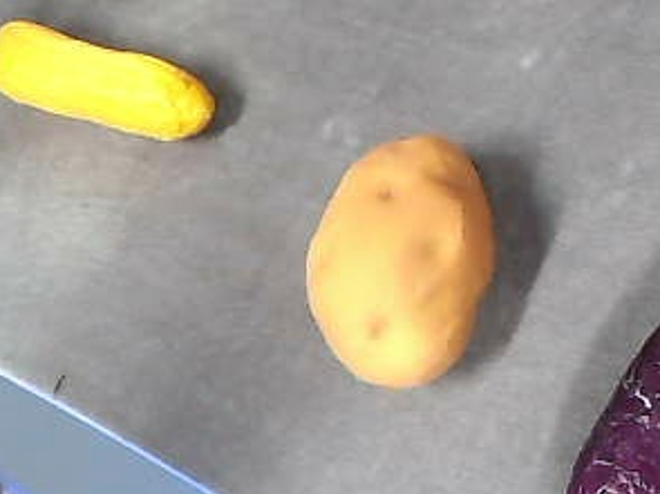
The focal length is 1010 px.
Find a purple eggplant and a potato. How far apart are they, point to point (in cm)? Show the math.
Purple eggplant: at (640, 470), depth ≈ 30.8 cm
Potato: at (401, 247), depth ≈ 34.3 cm
Gap across the image ≈ 10.0 cm
Depth gap = 34.3 - 30.8 = 3.5 cm
Distance = √(gap across the image² + depth gap²) = √(10.0² + 3.5²) = 10.6 cm
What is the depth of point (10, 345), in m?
0.48
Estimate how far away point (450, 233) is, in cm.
34.5
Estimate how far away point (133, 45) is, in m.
0.51
